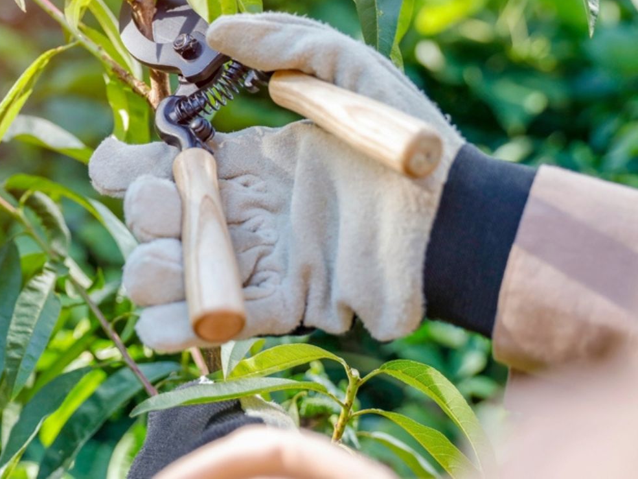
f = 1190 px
To grasp the wooden handle near x=207, y=251, what opening width is needed? Report lengths in mm. No need to be exact. Just the number.
20
Need the wooden handle near x=207, y=251's length. Report lengths in mm. No need to be exact. Just the number.
86
